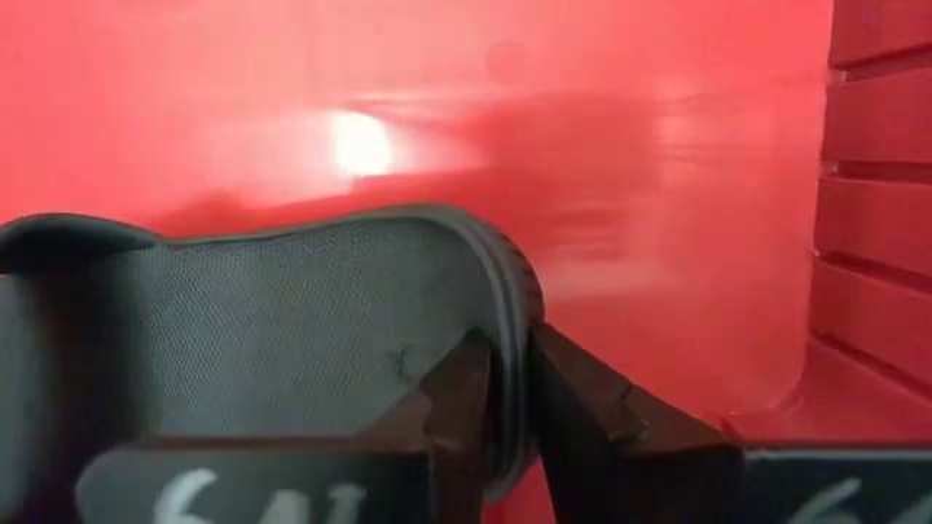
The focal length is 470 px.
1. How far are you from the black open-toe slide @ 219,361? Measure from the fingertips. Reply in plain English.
The straight-line distance between the gripper tips and the black open-toe slide @ 219,361 is 0.115 m.
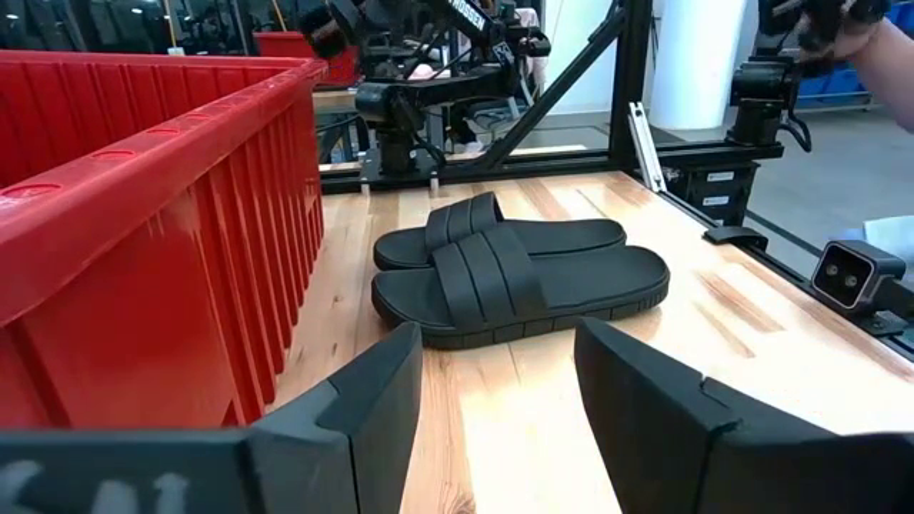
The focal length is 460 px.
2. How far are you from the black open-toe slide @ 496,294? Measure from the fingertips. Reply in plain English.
The straight-line distance between the gripper tips and the black open-toe slide @ 496,294 is 0.253 m.
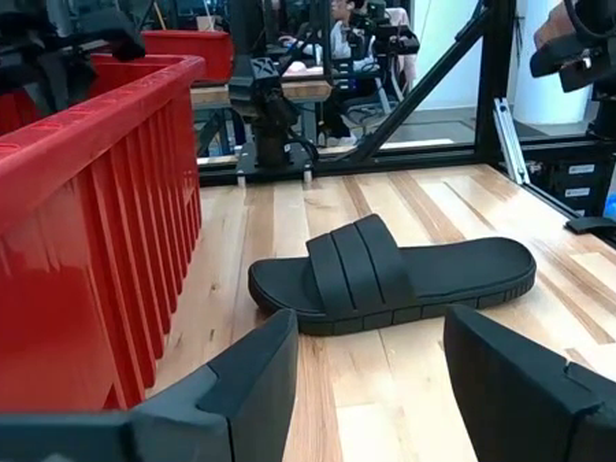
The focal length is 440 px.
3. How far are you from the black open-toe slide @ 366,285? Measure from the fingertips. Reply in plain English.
The straight-line distance between the gripper tips and the black open-toe slide @ 366,285 is 0.252 m.
